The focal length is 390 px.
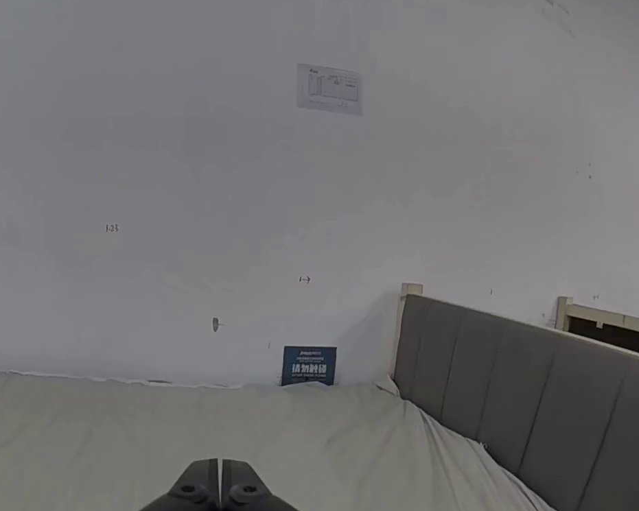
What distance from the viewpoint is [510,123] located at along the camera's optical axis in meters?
1.465

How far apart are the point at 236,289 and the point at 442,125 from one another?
0.941 m

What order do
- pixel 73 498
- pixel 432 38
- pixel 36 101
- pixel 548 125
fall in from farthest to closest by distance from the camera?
pixel 548 125 → pixel 432 38 → pixel 36 101 → pixel 73 498

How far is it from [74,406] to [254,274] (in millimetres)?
650

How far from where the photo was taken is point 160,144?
109.8cm

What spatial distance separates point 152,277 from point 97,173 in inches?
14.72

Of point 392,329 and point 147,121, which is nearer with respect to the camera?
point 147,121

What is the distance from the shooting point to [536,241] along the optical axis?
1.500 meters

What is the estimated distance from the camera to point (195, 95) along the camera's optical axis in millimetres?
1125

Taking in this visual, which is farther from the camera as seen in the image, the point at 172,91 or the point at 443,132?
the point at 443,132

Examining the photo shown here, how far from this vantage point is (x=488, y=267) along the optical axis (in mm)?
1428

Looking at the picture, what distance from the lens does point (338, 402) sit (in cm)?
102.0

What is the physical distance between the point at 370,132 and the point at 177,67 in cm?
66.3

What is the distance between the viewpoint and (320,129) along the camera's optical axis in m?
1.240

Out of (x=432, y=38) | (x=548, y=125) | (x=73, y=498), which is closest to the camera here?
(x=73, y=498)

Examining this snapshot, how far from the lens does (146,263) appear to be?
3.578 feet

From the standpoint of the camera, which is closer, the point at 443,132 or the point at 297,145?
the point at 297,145

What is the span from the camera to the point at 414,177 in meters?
1.336

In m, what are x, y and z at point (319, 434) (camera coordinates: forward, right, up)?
(0.801, 0.012, -0.390)

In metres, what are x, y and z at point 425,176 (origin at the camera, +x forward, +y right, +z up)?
(1.347, 0.377, 0.277)

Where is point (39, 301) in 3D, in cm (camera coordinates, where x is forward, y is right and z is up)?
(99.0, -86.5, -13.1)

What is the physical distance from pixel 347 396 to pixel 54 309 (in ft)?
3.089

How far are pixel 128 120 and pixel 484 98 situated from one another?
4.323 ft
